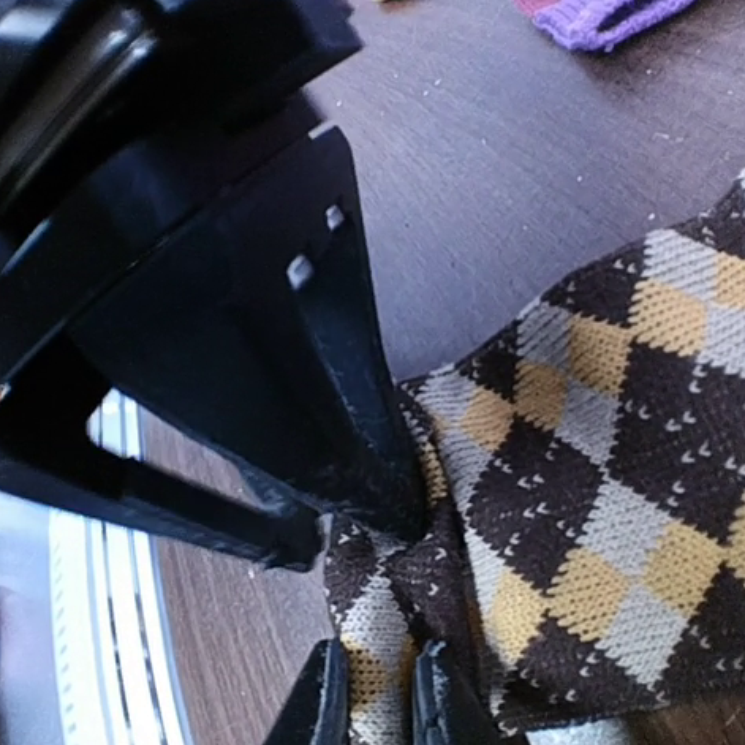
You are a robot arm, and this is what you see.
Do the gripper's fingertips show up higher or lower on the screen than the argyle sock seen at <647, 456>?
lower
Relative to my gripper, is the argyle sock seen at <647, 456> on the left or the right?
right
